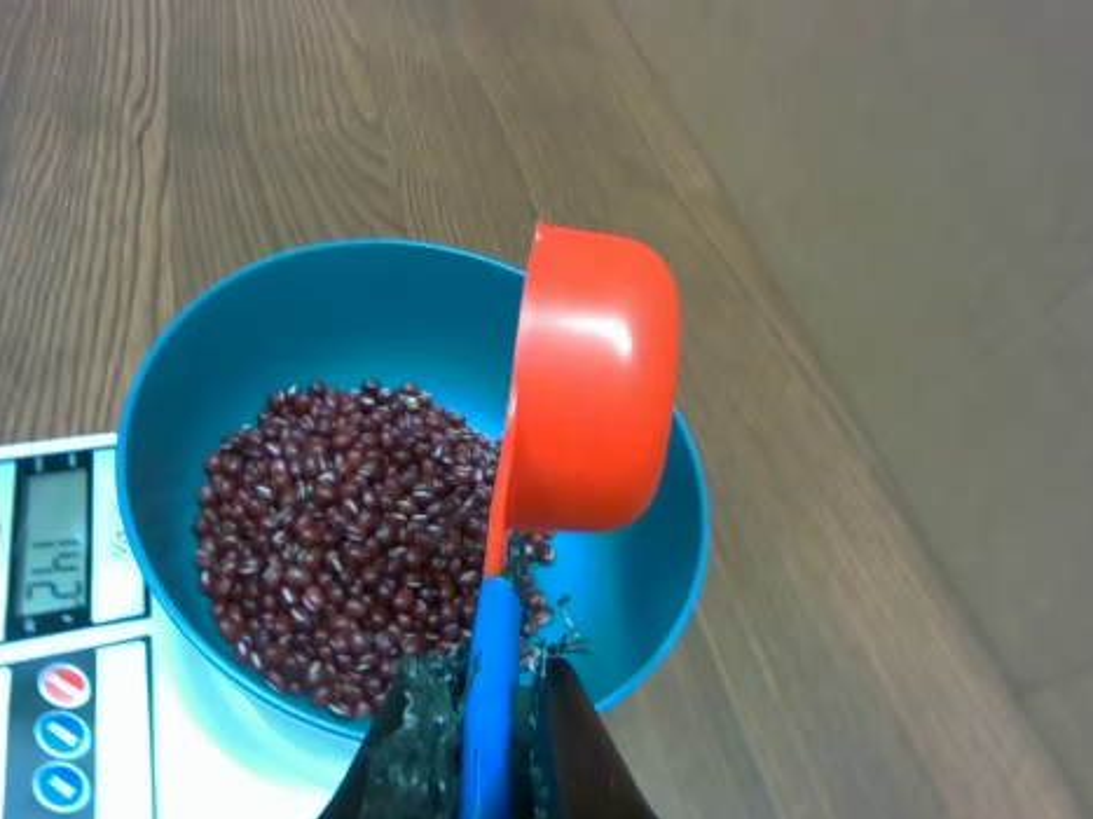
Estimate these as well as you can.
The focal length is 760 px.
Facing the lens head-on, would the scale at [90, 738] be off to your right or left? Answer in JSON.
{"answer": "right"}
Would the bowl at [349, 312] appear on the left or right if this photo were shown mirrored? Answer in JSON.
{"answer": "right"}
